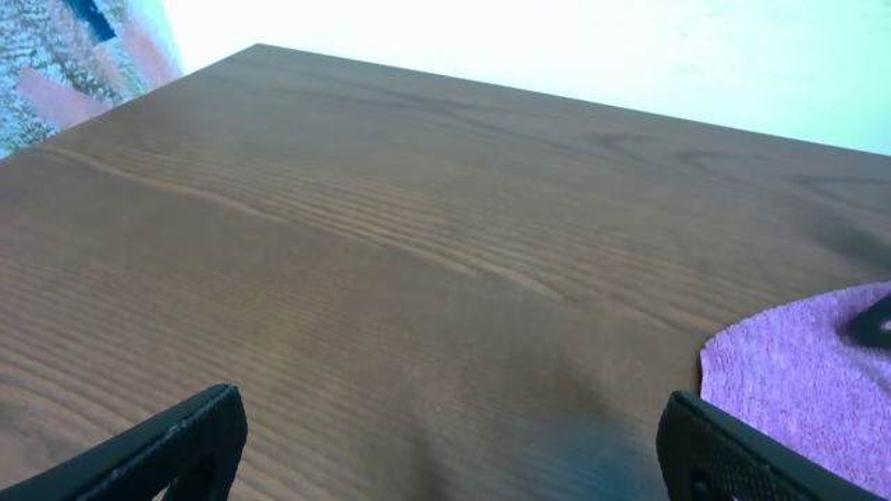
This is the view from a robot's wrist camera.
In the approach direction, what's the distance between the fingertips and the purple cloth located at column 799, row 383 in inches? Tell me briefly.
Approximately 5.4 in.
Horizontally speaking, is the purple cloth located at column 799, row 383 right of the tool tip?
Yes.
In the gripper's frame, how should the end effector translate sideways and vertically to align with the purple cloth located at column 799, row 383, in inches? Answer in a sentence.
The gripper should go 8.3 in to the right and 4.7 in down.
